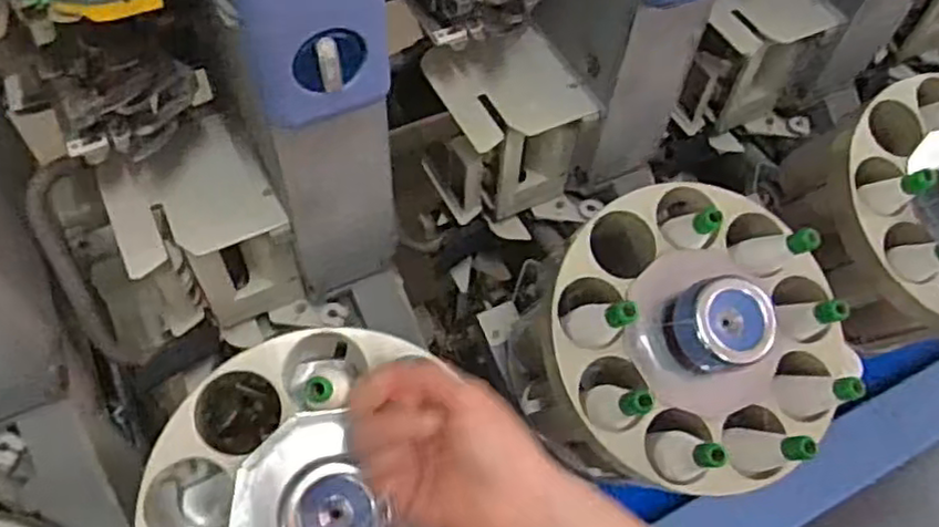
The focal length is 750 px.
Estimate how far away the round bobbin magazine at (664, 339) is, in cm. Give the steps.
Endpoints: (506, 356), (860, 359)
Physical size ≈ 29.3 cm
Size in pixels = √((860 - 506)² + (359 - 356)²) = 354 px
Depth = focal length · physical size / size in pixels = 750 · 29.3 / 354 = 62.1 cm
